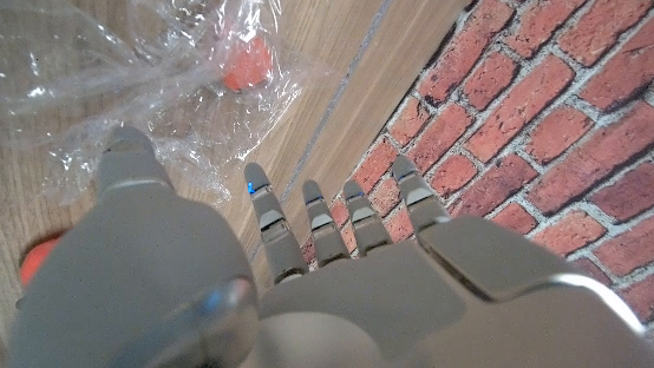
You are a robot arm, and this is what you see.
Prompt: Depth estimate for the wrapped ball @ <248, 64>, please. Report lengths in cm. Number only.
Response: 23.6

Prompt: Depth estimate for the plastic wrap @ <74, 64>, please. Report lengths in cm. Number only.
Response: 14.4

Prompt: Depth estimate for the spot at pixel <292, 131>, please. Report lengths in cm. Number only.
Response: 36.3

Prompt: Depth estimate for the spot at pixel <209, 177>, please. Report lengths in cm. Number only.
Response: 29.5

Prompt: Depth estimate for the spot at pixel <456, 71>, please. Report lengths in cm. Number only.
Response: 54.2

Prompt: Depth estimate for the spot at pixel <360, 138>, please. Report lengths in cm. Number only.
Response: 57.6

